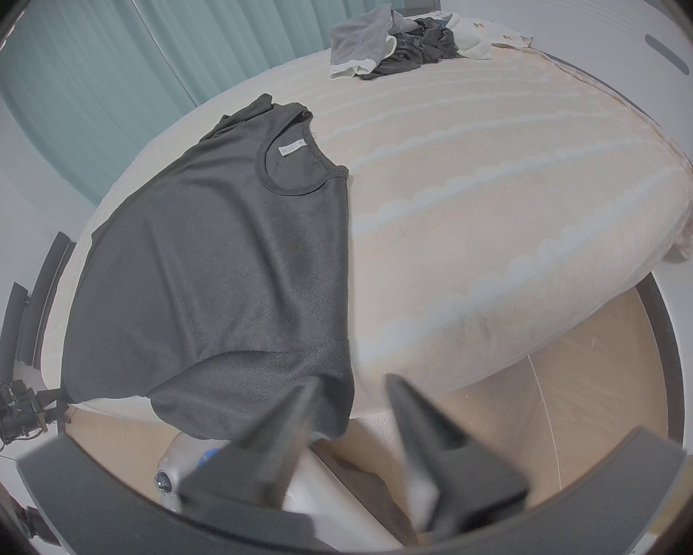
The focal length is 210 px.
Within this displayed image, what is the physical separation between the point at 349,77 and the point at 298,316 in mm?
486

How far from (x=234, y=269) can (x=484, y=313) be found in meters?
0.17

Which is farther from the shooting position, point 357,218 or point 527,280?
point 357,218

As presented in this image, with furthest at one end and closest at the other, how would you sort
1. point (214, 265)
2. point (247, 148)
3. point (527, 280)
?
point (247, 148)
point (214, 265)
point (527, 280)

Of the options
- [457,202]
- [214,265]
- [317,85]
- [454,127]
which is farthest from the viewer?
[317,85]

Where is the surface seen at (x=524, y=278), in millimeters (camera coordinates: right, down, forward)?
(111, 2, 105)

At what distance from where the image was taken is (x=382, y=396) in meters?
0.12

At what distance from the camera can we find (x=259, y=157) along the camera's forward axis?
222 millimetres

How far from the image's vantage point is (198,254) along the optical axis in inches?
6.68

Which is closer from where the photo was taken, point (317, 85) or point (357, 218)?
point (357, 218)

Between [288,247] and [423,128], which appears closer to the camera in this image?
[288,247]

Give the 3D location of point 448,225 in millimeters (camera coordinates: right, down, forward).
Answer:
(68, -34, 128)

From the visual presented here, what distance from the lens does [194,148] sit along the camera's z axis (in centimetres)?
29.8

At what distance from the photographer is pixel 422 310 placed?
11.3 centimetres

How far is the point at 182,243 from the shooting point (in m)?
0.19

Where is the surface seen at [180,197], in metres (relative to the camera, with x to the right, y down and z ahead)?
(-0.237, -0.113, 0.236)

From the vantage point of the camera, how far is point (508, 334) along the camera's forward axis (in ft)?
0.35

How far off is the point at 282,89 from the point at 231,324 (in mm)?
573

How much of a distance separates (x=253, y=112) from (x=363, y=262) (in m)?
0.37

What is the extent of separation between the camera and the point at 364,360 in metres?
0.11

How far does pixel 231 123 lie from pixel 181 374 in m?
0.41

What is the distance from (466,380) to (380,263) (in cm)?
9.7

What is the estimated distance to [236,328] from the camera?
0.12 meters
